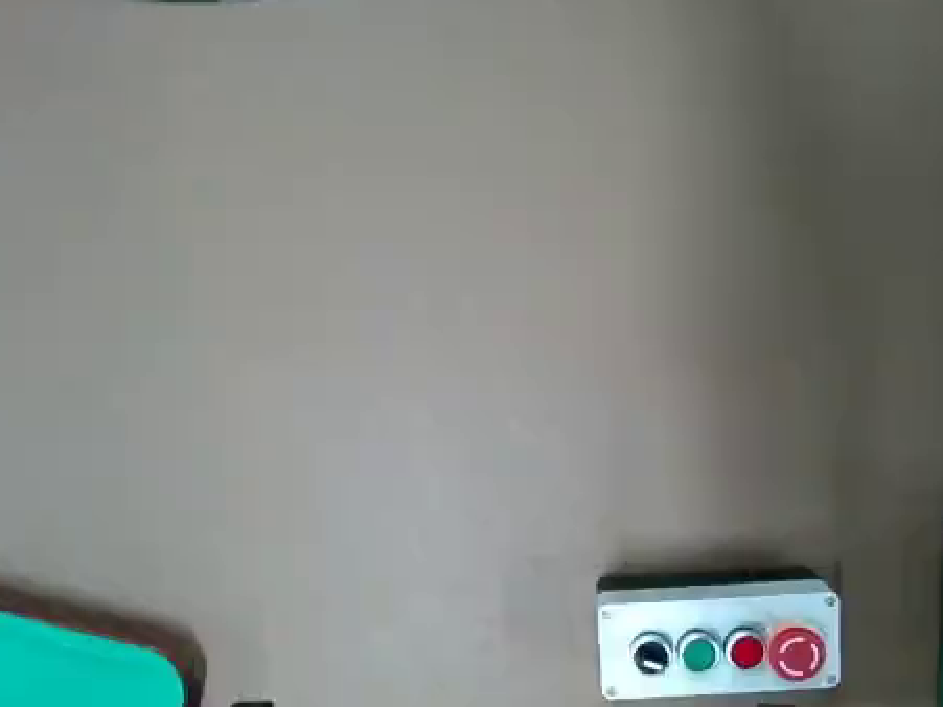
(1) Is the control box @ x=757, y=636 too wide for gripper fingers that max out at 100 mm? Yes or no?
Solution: No.
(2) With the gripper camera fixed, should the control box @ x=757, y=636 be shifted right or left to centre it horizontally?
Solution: Left.
